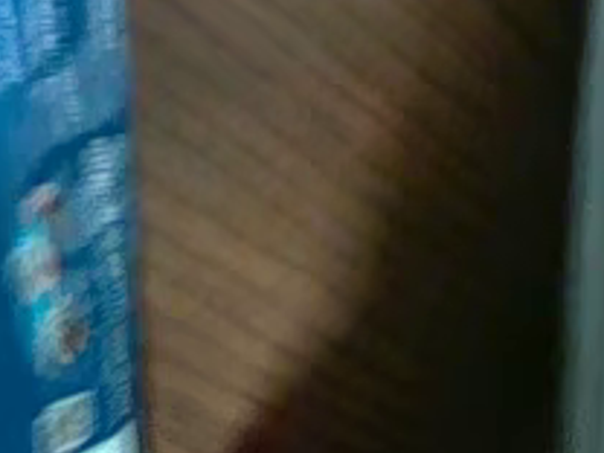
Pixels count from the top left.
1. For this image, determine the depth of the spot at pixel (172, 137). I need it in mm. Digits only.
154
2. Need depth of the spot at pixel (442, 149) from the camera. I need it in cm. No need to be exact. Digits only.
18
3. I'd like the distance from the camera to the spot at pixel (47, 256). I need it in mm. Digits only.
105
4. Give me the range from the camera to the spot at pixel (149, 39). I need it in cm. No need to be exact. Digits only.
15
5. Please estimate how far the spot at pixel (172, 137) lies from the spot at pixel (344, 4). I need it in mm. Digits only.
40
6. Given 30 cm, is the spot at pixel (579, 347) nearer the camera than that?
Yes.
